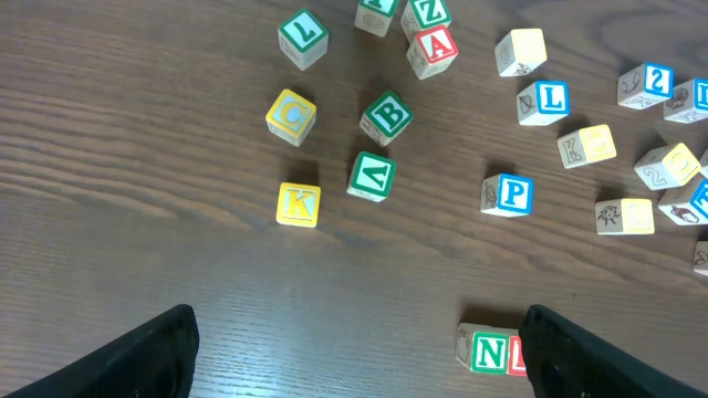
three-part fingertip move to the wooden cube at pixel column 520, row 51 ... right 142 mm, then up 51 mm, then forward 265 mm
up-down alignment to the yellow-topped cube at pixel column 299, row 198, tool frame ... down 46 mm
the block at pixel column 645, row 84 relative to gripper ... right 263 mm, then up 24 mm, then forward 266 mm
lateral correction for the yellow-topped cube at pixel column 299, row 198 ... left
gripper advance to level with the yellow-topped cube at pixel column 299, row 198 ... 171 mm
